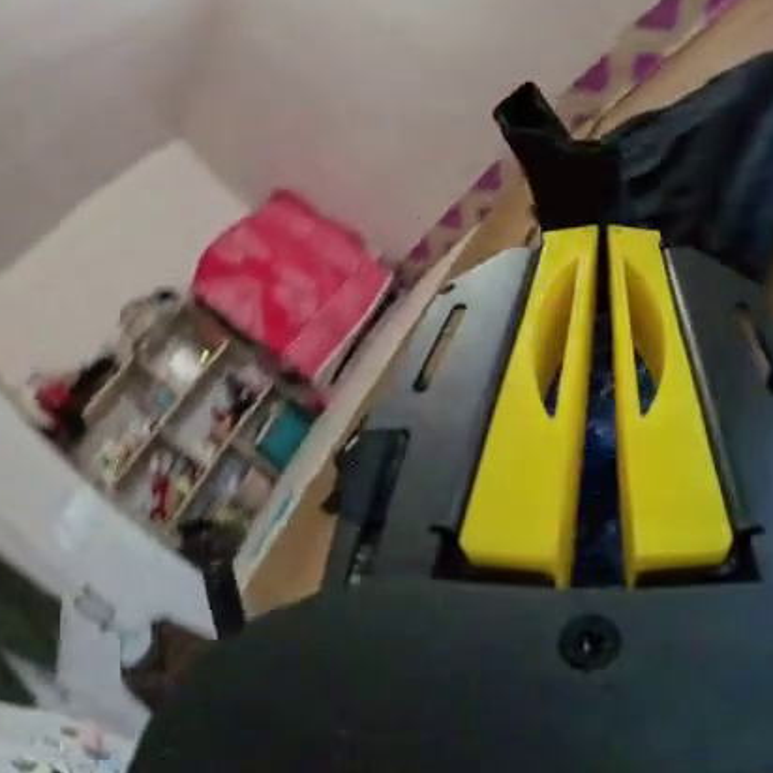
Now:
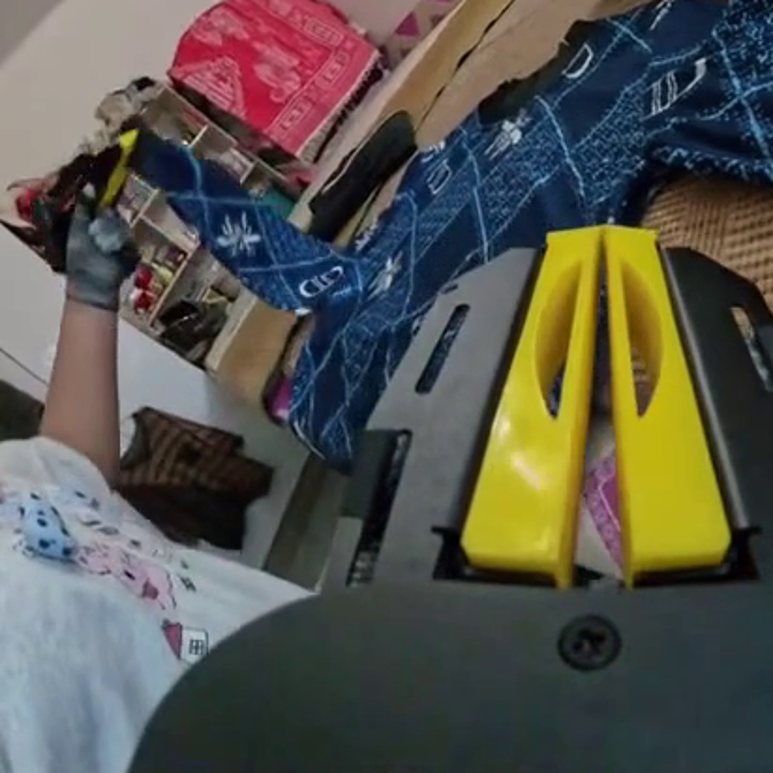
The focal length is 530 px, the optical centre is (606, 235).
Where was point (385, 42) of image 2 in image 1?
[399, 265]
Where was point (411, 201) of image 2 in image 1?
hidden
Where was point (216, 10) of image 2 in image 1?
[238, 228]
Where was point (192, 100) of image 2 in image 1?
[212, 316]
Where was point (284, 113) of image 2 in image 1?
[302, 335]
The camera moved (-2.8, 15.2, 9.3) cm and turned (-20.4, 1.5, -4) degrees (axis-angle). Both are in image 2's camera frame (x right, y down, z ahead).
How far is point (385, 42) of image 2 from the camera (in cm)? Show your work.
Same point in image 1: (399, 265)
Lens distortion: too large to triangulate
Depth by eye ≈ 297.1 cm
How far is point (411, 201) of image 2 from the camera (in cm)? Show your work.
Same point in image 1: hidden, so can't triangulate
Depth by eye ≈ 64.5 cm
